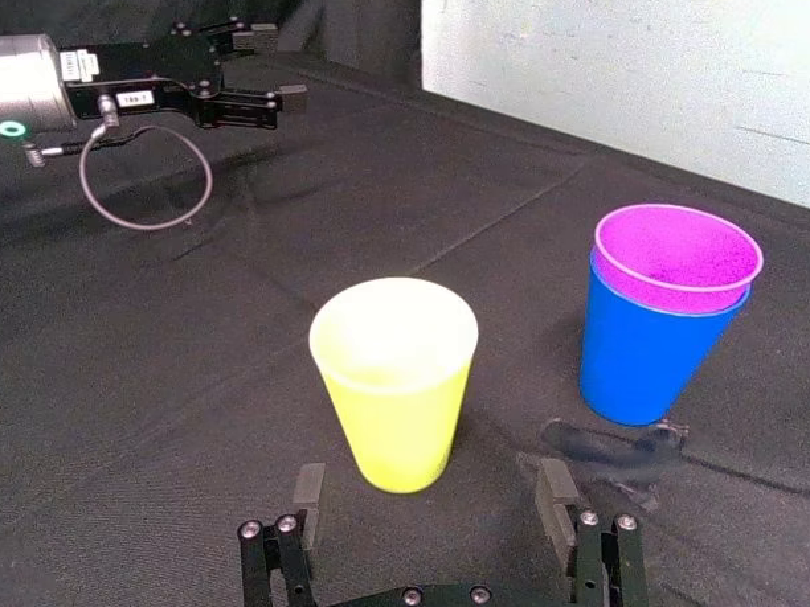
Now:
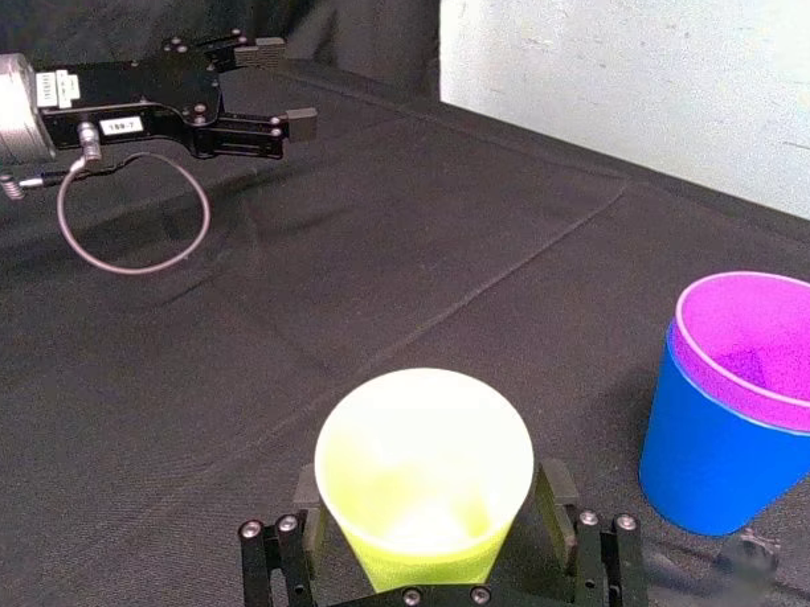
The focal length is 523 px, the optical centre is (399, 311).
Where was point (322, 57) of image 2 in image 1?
[311, 50]
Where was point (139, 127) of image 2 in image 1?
[150, 100]
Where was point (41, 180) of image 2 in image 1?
[61, 149]
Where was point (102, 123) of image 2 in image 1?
[118, 96]
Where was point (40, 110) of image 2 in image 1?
[65, 83]
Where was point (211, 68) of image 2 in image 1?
[212, 49]
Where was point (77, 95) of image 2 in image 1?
[96, 71]
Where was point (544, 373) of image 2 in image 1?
[505, 310]
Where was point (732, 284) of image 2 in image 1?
[645, 214]
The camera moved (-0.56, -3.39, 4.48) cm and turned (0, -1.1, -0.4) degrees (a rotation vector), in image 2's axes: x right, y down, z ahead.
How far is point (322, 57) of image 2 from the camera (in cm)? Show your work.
Same point in image 1: (311, 50)
Lens distortion: small
Without the rotation = (311, 50) rotated by (0, 1.1, 0.4) degrees = (323, 50)
Shift in y = 50 - 57 = -7 px, too small to triangulate
Estimated depth ≈ 82.4 cm
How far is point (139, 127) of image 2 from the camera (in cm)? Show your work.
Same point in image 1: (150, 100)
Lens distortion: small
Without the rotation = (150, 100) rotated by (0, 1.1, 0.4) degrees = (164, 100)
Shift in y = 100 - 127 = -27 px
Pixels from centre = 100 - 311 = -211 px
Depth = (focal length · move down - pixels from centre · move ahead) / shift = (523 · (-3.39) - (-211) · 4.48) / (-27) = (-1772.97 - (-945.28)) / (-27) = -827.69 / (-27) = 30.7 cm
